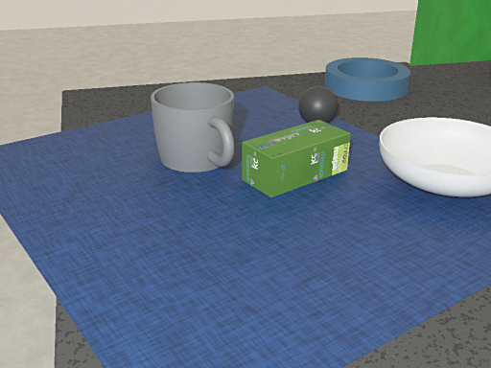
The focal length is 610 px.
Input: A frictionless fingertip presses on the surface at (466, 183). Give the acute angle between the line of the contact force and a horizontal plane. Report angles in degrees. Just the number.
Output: 10
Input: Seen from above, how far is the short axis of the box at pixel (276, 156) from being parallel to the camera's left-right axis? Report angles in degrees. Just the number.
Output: 53
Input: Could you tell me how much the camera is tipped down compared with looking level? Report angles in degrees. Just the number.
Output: 28
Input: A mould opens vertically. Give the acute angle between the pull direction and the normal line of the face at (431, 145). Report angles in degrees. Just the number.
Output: 38
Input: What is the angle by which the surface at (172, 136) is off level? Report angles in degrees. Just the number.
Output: 86
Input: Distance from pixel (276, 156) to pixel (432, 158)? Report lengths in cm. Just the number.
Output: 16.9
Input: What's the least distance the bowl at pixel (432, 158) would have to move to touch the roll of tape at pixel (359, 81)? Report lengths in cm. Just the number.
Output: 15.1
